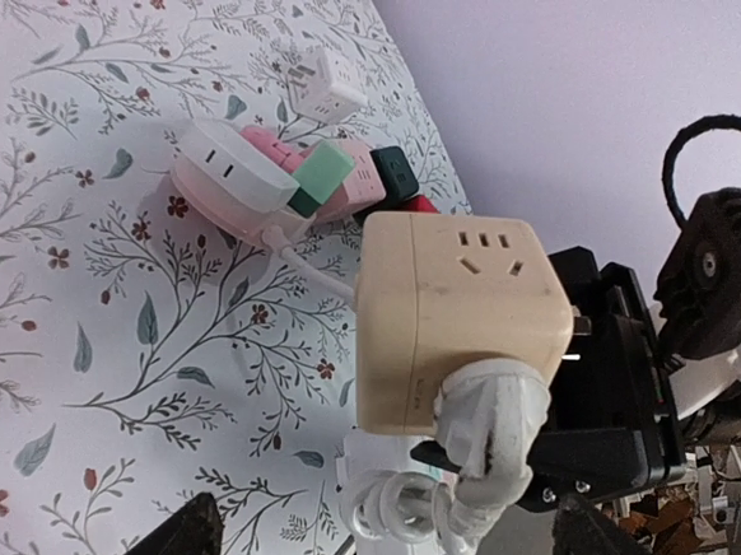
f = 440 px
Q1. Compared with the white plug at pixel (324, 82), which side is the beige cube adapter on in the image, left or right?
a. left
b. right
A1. b

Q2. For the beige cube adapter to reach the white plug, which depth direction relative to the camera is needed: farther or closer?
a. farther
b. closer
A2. a

